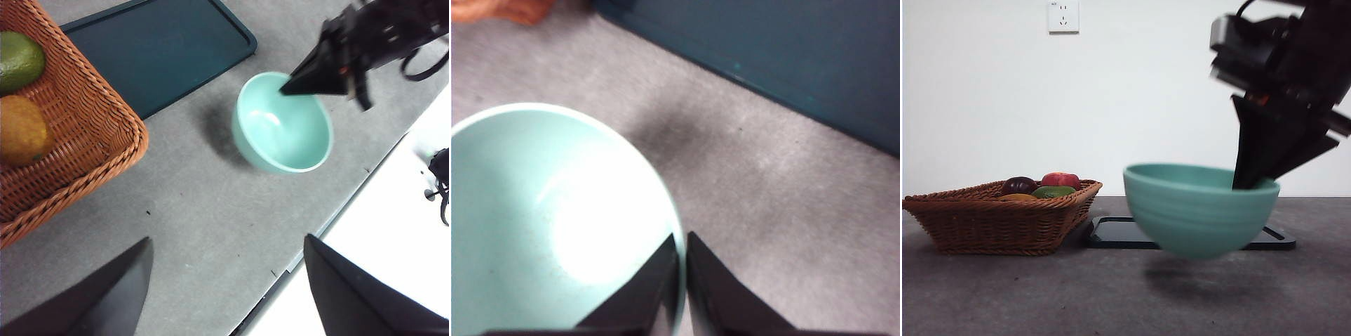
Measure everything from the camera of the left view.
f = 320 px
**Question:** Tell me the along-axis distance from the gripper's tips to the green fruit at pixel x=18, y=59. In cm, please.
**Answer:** Around 23.2cm.

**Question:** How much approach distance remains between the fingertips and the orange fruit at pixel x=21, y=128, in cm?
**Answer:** Around 18.4cm.

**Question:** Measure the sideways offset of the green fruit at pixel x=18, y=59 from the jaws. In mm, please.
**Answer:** 213mm left.

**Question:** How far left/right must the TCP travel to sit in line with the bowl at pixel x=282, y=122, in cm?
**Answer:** 7.0cm right.

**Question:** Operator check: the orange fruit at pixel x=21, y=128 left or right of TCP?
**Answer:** Left.

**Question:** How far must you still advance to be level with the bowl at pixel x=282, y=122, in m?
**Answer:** Around 0.319m.

